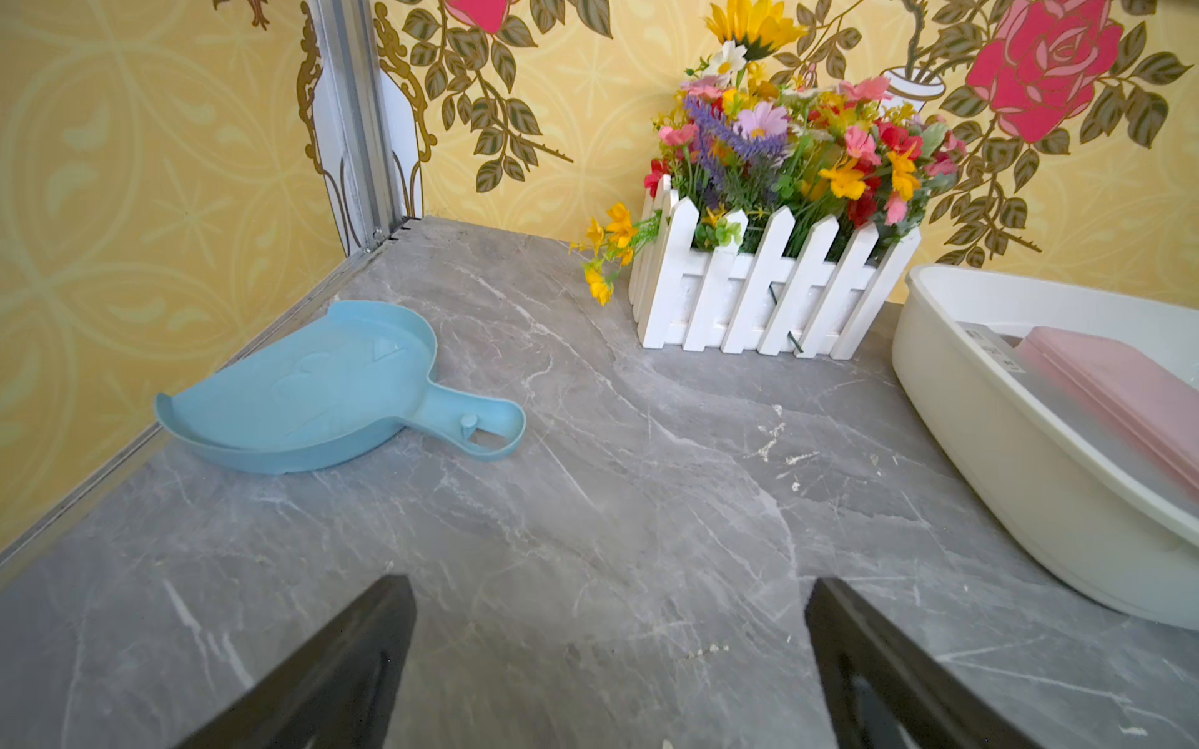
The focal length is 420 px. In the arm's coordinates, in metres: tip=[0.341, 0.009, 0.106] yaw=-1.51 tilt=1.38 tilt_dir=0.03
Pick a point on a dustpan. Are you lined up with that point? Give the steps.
Dustpan: pixel (323, 396)
Spot straight below the gripper: (565, 738)
Error right in the image ≈ -0.164 m
Error up in the image ≈ 0.154 m
Image right, in the arm's axes = (cos(yaw), sin(yaw)) = (cos(-1.51), sin(-1.51)) = (0.061, -0.998)
Image up, in the arm's axes = (-sin(yaw), cos(yaw)) = (0.998, 0.061)
Move = error right * image right + error up * image up = -0.164 * (0.061, -0.998) + 0.154 * (0.998, 0.061) = (0.144, 0.173) m
Goal = tip + move = (0.341, 0.009) + (0.144, 0.173) = (0.485, 0.182) m
Length of the move = sqrt(0.144^2 + 0.173^2) = 0.225 m
Lined up (within 0.02 m)? 0.225 >= 0.02, so no
